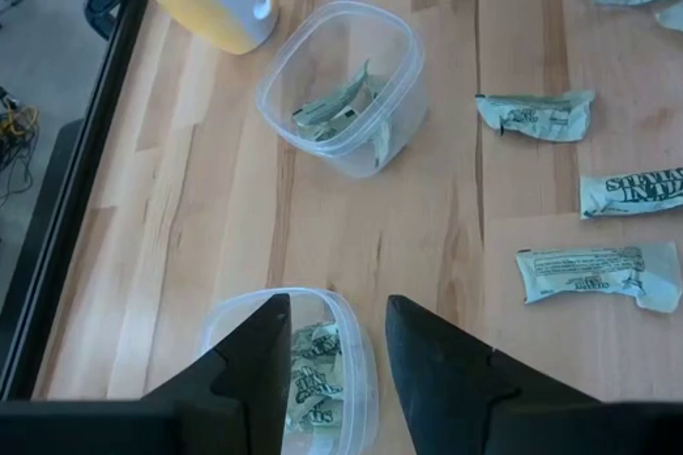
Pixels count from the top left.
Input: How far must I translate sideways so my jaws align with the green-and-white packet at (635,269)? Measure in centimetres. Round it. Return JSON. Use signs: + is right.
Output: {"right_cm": 13}
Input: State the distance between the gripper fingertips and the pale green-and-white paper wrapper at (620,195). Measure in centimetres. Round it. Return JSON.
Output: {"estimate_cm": 15}
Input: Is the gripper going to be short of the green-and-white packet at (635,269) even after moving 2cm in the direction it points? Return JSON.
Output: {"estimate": true}
